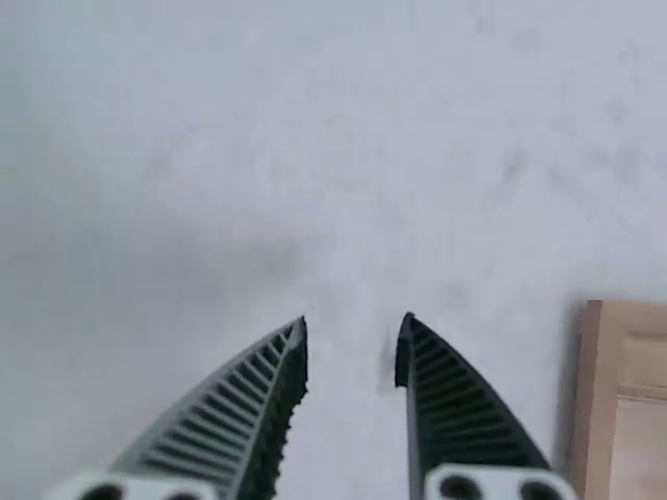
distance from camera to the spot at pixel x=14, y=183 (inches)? about 6.2 inches
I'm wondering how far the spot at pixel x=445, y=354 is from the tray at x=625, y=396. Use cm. about 9.9 centimeters
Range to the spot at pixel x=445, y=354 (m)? about 0.112 meters
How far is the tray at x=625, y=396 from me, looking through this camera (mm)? about 167 millimeters
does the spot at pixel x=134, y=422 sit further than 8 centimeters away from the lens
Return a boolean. true
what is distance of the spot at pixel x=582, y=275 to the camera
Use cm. about 17.0 centimeters
